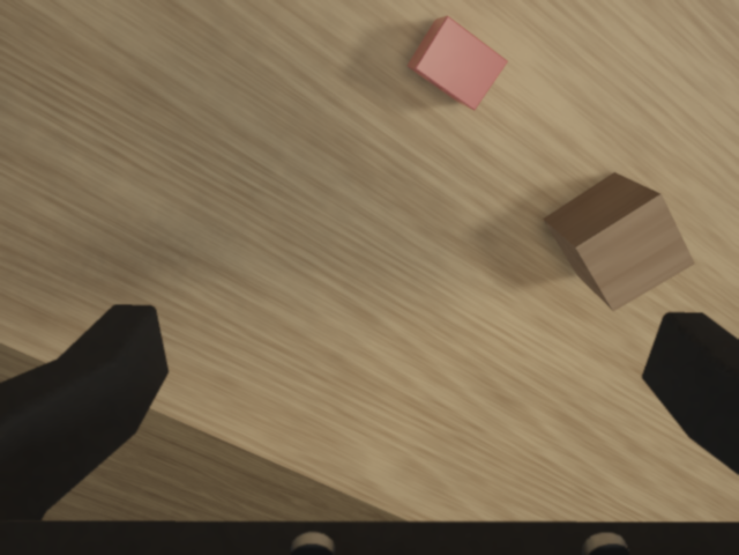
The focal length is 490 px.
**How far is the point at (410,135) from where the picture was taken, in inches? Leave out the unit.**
8.9

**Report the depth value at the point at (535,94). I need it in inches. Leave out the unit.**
8.7

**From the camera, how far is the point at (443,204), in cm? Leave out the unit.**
24.1

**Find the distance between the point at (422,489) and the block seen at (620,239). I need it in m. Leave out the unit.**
0.203

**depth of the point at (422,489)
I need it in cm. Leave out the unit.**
32.2

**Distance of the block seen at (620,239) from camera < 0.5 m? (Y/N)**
Y

